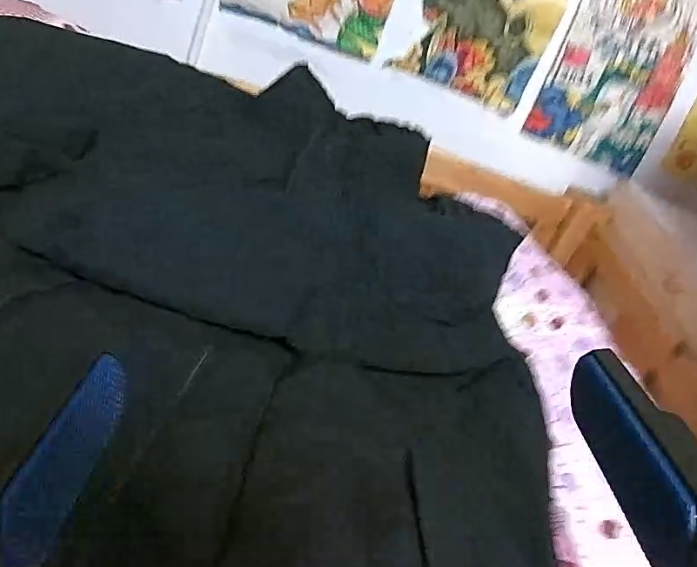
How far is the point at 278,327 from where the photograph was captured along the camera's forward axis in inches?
16.62

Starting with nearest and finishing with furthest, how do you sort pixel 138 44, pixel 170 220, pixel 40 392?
pixel 40 392 → pixel 170 220 → pixel 138 44

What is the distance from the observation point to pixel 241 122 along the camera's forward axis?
1.962ft

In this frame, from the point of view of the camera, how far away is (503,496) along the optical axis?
1.218ft

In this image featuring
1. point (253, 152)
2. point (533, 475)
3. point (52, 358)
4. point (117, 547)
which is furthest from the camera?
point (253, 152)

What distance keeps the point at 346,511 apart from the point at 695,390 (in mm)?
512

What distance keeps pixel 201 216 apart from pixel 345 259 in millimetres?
147

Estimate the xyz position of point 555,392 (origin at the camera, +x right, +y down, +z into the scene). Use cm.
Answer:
(19.8, 11.0, 48.6)

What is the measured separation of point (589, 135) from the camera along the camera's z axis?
2.798ft

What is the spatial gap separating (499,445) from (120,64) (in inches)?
21.01

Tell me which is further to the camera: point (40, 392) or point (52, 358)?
point (52, 358)

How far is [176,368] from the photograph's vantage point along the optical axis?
1.148 ft

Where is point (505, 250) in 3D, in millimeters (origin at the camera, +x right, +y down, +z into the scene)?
(175, -34, 578)

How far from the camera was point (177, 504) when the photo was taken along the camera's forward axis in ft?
0.863

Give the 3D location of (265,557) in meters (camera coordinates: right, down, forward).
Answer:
(-0.042, 0.147, 0.255)

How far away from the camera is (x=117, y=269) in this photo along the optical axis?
1.275 feet

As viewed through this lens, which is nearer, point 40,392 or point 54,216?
point 40,392

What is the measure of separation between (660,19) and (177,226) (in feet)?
2.710

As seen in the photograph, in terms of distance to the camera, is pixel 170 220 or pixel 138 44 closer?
pixel 170 220

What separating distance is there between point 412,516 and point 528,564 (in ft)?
0.317

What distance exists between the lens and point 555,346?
0.544 meters

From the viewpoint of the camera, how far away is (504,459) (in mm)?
398

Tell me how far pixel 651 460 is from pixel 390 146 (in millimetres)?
623
